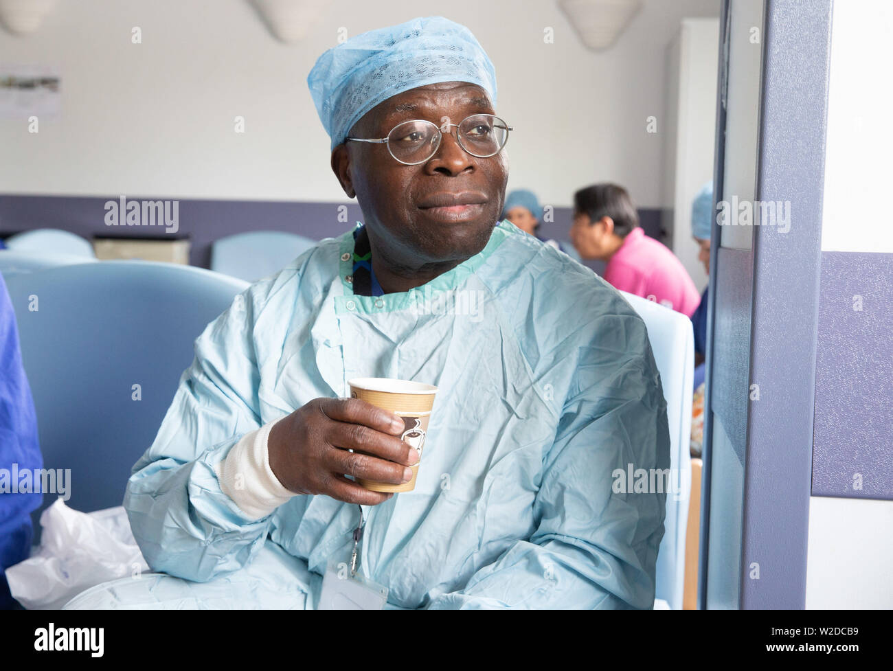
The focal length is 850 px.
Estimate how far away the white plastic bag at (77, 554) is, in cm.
145.9
